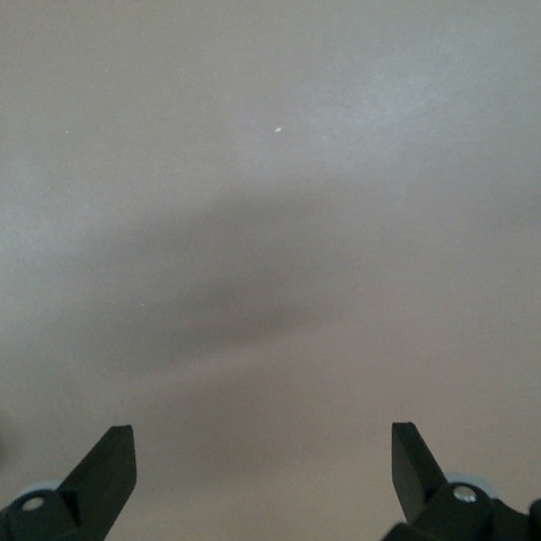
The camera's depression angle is 76 deg.
